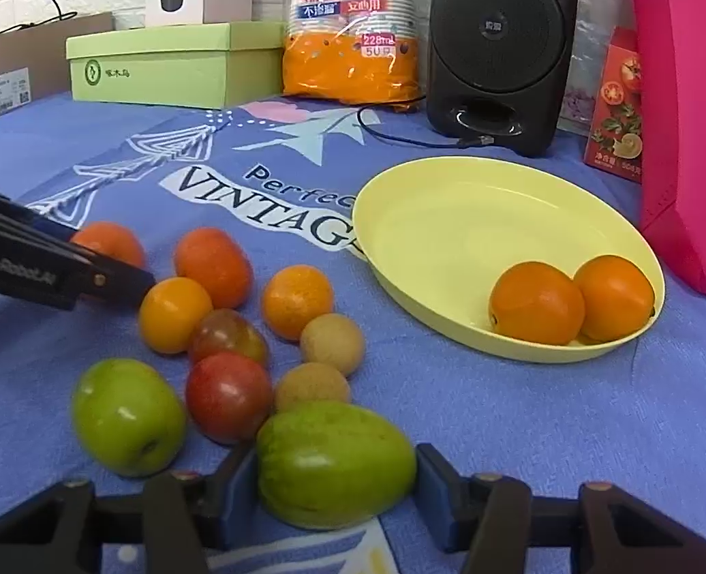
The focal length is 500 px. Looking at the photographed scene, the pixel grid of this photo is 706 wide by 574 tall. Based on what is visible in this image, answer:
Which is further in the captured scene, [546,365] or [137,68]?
[137,68]

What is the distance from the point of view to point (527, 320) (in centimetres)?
20.4

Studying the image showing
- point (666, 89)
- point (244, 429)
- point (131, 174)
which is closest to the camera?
point (244, 429)

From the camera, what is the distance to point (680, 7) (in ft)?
0.825

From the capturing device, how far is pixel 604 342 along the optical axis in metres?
0.218

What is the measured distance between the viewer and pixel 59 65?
620mm

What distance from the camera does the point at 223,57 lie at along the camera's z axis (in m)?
0.457

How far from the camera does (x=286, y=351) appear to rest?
0.703 ft

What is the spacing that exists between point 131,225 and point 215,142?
0.156 m

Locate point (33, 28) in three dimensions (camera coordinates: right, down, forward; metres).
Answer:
(-0.452, -0.387, 0.555)

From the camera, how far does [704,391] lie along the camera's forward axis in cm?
20.0

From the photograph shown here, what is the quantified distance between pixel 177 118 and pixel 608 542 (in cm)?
47.7

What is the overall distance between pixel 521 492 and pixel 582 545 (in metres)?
0.017

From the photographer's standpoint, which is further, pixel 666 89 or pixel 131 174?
pixel 131 174

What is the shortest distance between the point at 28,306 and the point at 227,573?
0.183 m

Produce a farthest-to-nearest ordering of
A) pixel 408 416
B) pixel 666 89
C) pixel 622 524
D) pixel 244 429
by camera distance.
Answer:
pixel 666 89 → pixel 408 416 → pixel 244 429 → pixel 622 524

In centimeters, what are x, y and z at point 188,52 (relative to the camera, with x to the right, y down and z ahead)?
(-16.8, -24.9, 47.2)

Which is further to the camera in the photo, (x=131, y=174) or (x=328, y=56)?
(x=328, y=56)

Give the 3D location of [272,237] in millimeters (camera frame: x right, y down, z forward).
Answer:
(-46, -29, 291)

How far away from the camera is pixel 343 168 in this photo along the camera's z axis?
0.373m

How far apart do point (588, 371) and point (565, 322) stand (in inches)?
1.18

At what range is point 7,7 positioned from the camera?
758 mm

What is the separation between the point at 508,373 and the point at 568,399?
2.9 centimetres
